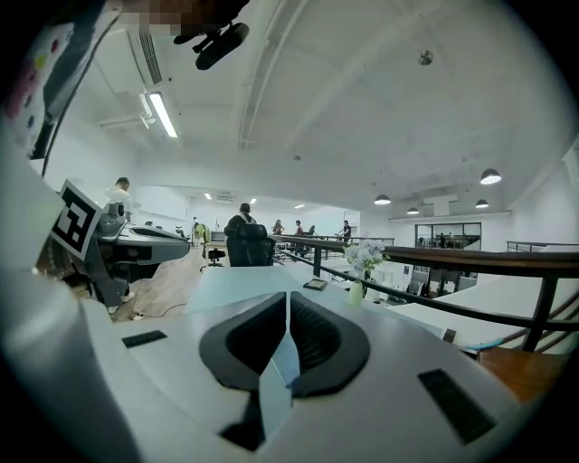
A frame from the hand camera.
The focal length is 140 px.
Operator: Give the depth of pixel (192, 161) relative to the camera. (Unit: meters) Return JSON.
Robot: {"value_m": 3.06}
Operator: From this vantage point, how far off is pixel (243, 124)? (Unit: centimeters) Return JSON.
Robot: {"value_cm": 244}
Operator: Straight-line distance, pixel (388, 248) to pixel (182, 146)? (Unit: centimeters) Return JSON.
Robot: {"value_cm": 465}
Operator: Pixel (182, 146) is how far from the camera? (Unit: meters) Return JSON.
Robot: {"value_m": 2.80}
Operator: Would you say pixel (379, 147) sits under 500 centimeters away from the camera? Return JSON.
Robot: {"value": true}
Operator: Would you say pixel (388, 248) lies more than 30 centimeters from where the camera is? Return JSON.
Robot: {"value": true}
